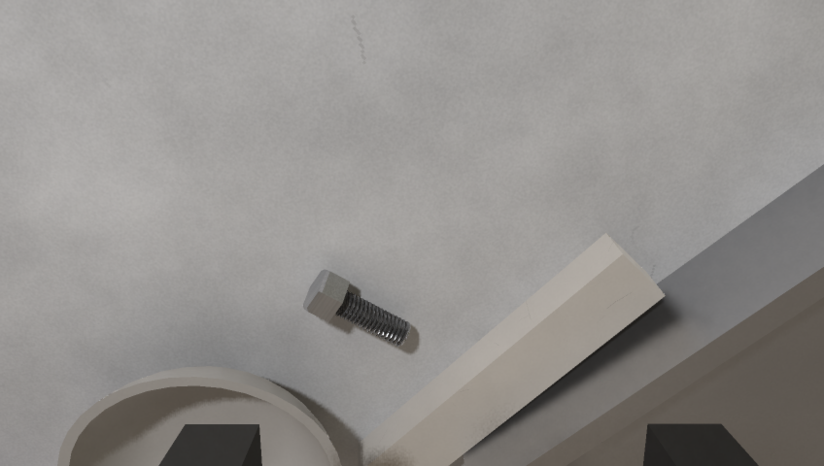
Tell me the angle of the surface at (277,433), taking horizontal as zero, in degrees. 0 degrees
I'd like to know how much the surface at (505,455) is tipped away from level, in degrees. 90 degrees
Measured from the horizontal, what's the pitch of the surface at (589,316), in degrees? 0 degrees
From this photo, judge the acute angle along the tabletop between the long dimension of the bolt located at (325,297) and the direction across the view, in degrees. 34 degrees
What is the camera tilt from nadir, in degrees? 27 degrees
